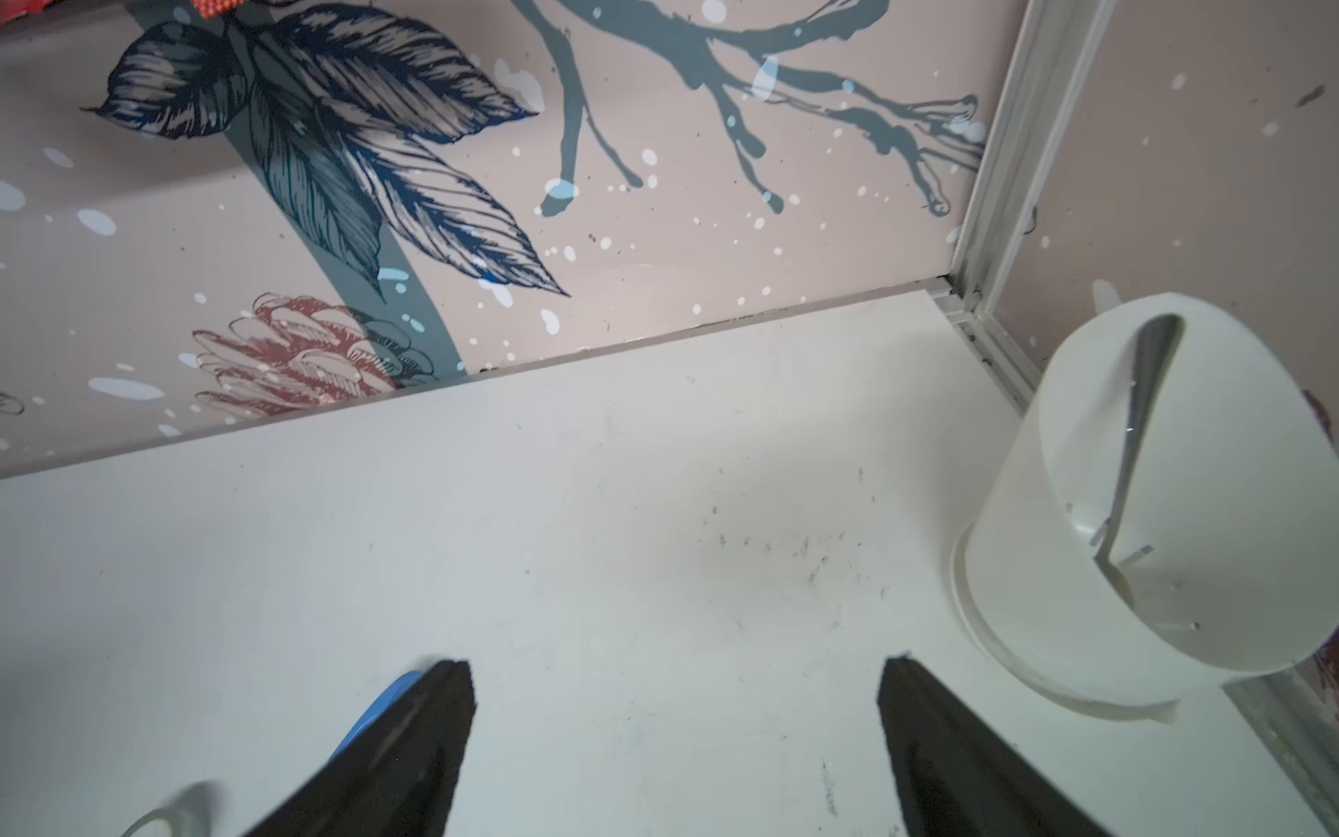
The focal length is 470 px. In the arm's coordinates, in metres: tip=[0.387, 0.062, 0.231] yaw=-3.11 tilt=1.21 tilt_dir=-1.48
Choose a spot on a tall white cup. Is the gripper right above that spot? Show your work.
Tall white cup: pixel (1160, 507)
Going straight down, the gripper lands at: (724, 806)
Offset right in the picture ≈ 0.247 m
Offset up in the picture ≈ 0.113 m
Picture right, in the arm's axes = (cos(yaw), sin(yaw)) = (cos(-3.11), sin(-3.11)) = (-1.000, -0.032)
Picture up, in the arm's axes = (-sin(yaw), cos(yaw)) = (0.032, -1.000)
Move = offset right × picture right + offset up × picture up = 0.247 × (-1.000, -0.032) + 0.113 × (0.032, -1.000) = (-0.243, -0.121) m
New position = tip + move = (0.387, 0.062) + (-0.243, -0.121) = (0.144, -0.059) m
Length of the move = √((-0.243)² + (-0.121)²) = 0.271 m
Lined up (within 0.02 m)? 0.271 ≥ 0.02, so no
